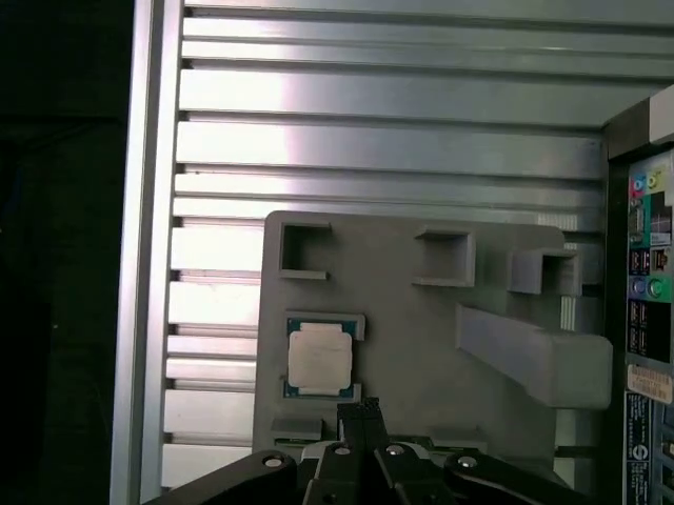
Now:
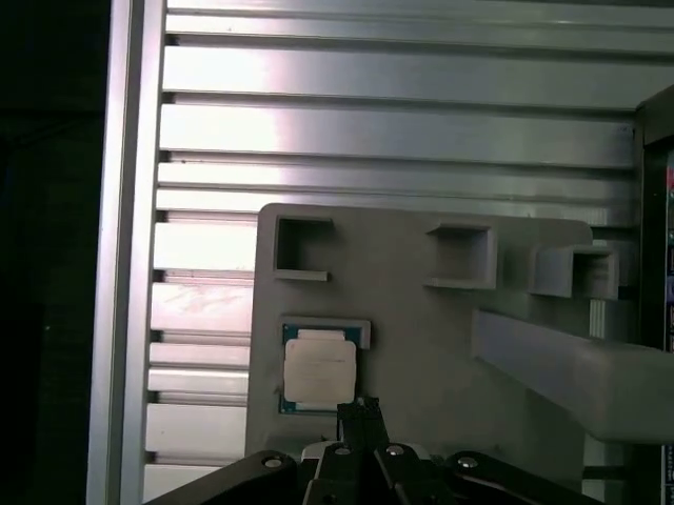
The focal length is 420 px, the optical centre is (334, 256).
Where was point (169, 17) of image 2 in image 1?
[184, 43]
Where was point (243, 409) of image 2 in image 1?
[251, 395]
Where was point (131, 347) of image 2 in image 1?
[150, 339]
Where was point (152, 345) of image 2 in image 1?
[169, 337]
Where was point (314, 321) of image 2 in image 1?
[315, 315]
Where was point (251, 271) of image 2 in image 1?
[258, 271]
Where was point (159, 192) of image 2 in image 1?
[176, 200]
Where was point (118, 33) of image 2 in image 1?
[139, 57]
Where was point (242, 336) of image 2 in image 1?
[250, 329]
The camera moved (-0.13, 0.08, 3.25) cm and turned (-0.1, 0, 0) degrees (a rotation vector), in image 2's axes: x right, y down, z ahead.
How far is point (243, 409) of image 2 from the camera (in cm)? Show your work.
Same point in image 1: (251, 395)
Lens distortion: small
Without the rotation = (251, 395) rotated by (0.1, 0, 0) degrees = (251, 394)
Shift in y = 394 - 409 = -15 px
Pixels from centre = 394 - 256 = 138 px
Depth = (focal length × move down - pixels from centre × move ahead) / shift = (420 × 0.08 - 138 × 3.25) / (-15) = (33.6 - 448.5) / (-15) = -414.9 / (-15) = 27.7 cm
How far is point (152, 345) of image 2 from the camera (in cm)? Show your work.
Same point in image 1: (169, 337)
Lens distortion: small
Without the rotation = (169, 337) rotated by (0.1, 0, 0) degrees = (169, 336)
Shift in x = 169 - 152 = 17 px
Pixels from centre = 169 - 334 = -165 px
Depth = (focal length × move right - pixels from centre × move ahead) / shift = (420 × (-0.13) - (-165) × 3.25) / 17 = (-54.6 - (-536.25)) / 17 = 481.65 / 17 = 28.3 cm
